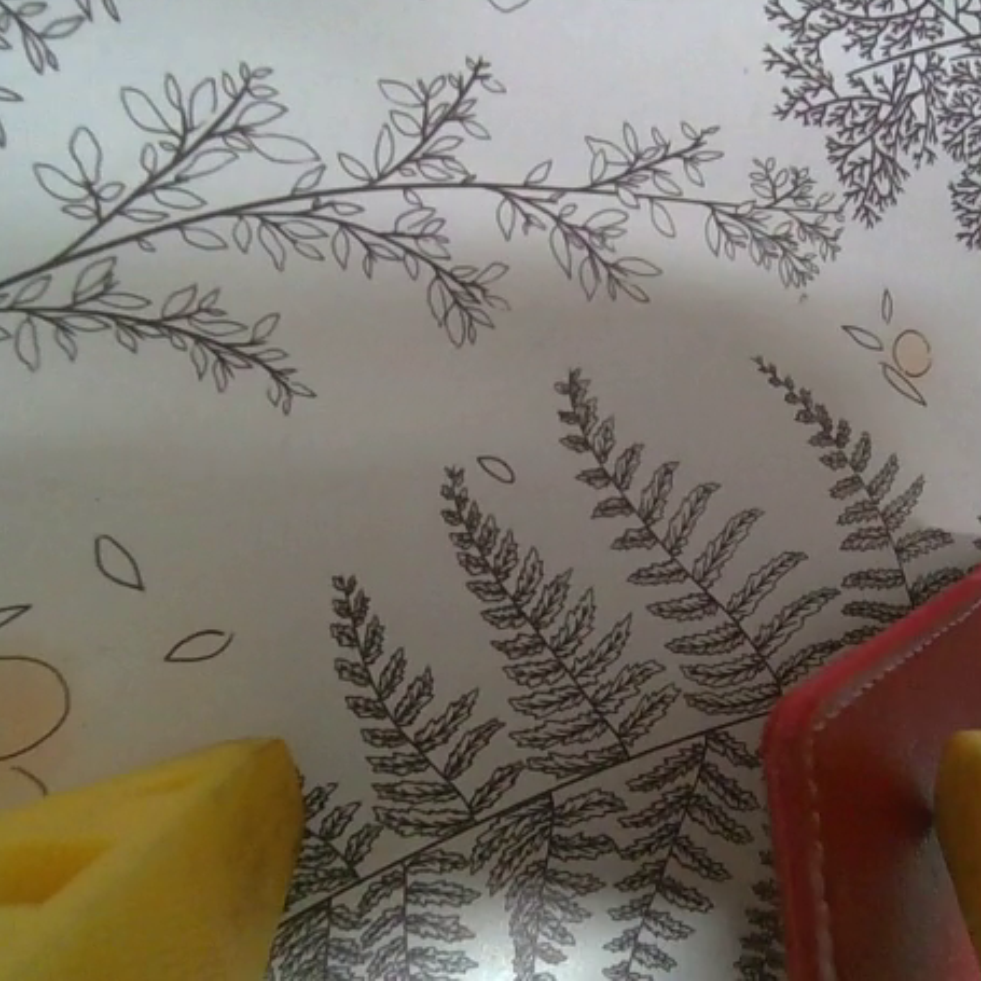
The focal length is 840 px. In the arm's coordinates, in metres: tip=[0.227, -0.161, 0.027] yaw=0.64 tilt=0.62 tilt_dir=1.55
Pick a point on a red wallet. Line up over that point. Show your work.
Red wallet: pixel (857, 738)
Going straight down, the gripper lands at: (568, 735)
Offset right in the picture ≈ 0.021 m
Offset up in the picture ≈ 0.006 m
Picture right, in the arm's axes = (cos(yaw), sin(yaw)) = (cos(0.64), sin(0.64)) = (0.802, 0.597)
Picture up, in the arm's axes = (-sin(yaw), cos(yaw)) = (-0.597, 0.802)
Move = offset right × picture right + offset up × picture up = 0.021 × (0.802, 0.597) + 0.006 × (-0.597, 0.802) = (0.013, 0.017) m
Goal = tip + move = (0.227, -0.161) + (0.013, 0.017) = (0.240, -0.144) m
Distance to move = √(0.013² + 0.017²) = 0.021 m
Lined up before the move (within 0.02 m)? 0.021 ≥ 0.02, so no
